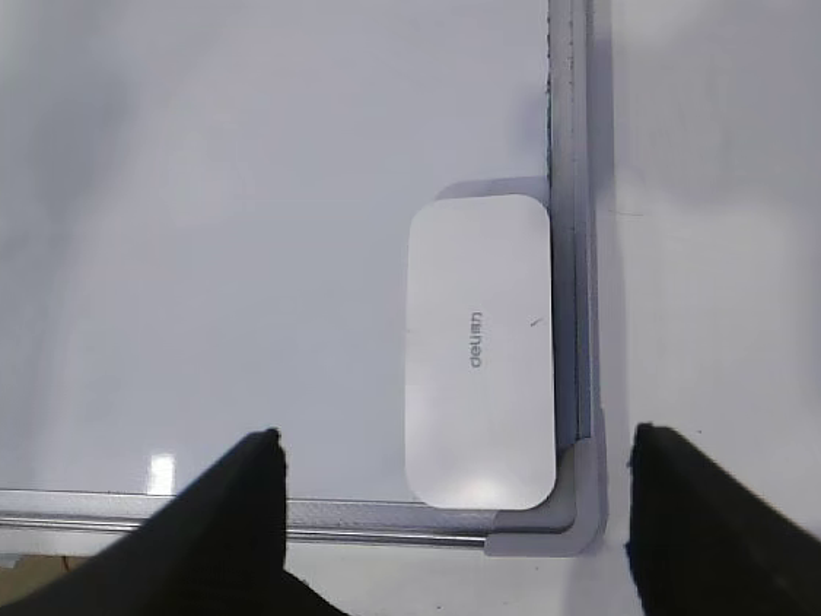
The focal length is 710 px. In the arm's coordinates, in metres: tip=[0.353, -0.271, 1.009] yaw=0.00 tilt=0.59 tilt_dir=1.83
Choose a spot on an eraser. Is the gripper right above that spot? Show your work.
Eraser: pixel (480, 351)
Spot straight below the gripper: (516, 445)
Gap right in the picture ≈ -0.014 m
Gap up in the picture ≈ 0.037 m
Picture right, in the arm's axes = (cos(yaw), sin(yaw)) = (cos(0.00), sin(0.00)) = (1.000, 0.000)
Picture up, in the arm's axes = (-sin(yaw), cos(yaw)) = (0.000, 1.000)
Move = gap right * picture right + gap up * picture up = -0.014 * (1.000, 0.000) + 0.037 * (0.000, 1.000) = (-0.014, 0.037) m
Goal = tip + move = (0.353, -0.271) + (-0.014, 0.037) = (0.339, -0.234) m
Length of the move = sqrt((-0.014)^2 + 0.037^2) = 0.040 m
Lined up (within 0.02 m)? 0.040 >= 0.02, so no
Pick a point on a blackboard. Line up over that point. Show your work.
Blackboard: pixel (209, 189)
Spot straight below the gripper: (516, 445)
Gap right in the picture ≈ -0.160 m
Gap up in the picture ≈ 0.130 m
Picture right, in the arm's axes = (cos(yaw), sin(yaw)) = (cos(0.00), sin(0.00)) = (1.000, 0.000)
Picture up, in the arm's axes = (-sin(yaw), cos(yaw)) = (0.000, 1.000)
Move = gap right * picture right + gap up * picture up = -0.160 * (1.000, 0.000) + 0.130 * (0.000, 1.000) = (-0.160, 0.130) m
Goal = tip + move = (0.353, -0.271) + (-0.160, 0.130) = (0.193, -0.141) m
Length of the move = sqrt((-0.160)^2 + 0.130^2) = 0.206 m
Already lined up (within 0.02 m)? 0.206 >= 0.02, so no
